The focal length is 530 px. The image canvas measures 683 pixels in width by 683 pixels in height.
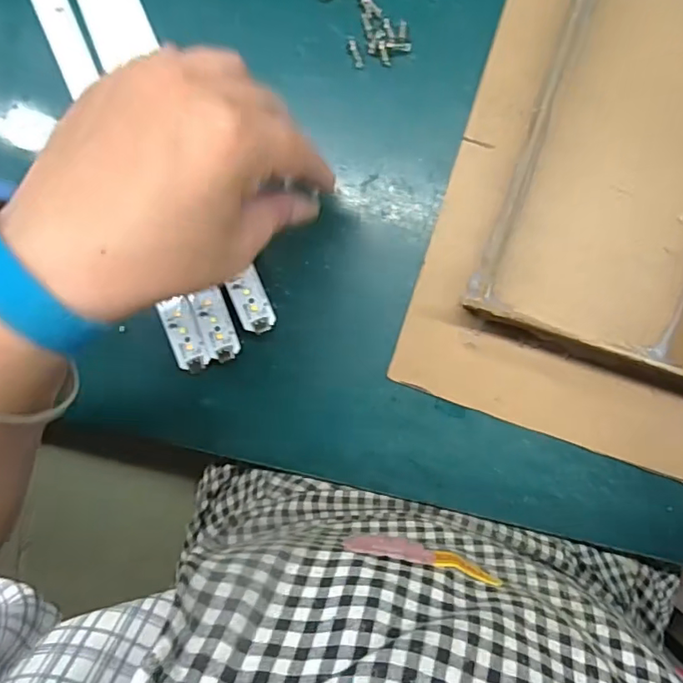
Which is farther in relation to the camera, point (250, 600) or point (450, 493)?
point (450, 493)

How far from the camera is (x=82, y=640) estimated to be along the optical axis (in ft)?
0.537

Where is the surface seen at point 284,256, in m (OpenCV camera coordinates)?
(-0.029, -0.046, 0.322)

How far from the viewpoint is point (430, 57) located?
0.310 m

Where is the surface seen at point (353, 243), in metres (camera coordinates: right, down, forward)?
(0.009, -0.054, 0.318)

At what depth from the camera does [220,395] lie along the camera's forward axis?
1.064 ft

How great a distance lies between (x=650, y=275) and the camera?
0.933ft

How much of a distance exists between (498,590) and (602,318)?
0.165 m

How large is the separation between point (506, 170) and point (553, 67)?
57 mm

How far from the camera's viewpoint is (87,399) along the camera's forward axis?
328 millimetres

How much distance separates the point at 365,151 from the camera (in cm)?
31.7

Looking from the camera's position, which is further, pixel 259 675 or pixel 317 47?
pixel 317 47

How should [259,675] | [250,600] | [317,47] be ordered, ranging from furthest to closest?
1. [317,47]
2. [250,600]
3. [259,675]

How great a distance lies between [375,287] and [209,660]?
0.692ft

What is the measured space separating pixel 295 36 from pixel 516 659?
327 millimetres

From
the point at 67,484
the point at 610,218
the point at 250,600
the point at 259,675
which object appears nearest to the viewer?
the point at 259,675

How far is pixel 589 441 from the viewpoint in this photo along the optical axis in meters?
0.289

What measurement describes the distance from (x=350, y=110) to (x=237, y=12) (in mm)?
80

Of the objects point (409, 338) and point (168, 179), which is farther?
point (409, 338)

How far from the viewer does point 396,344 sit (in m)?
0.310

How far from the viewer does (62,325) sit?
203mm

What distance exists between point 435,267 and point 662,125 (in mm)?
142

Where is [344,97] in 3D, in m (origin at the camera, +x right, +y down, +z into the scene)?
(0.005, -0.132, 0.318)
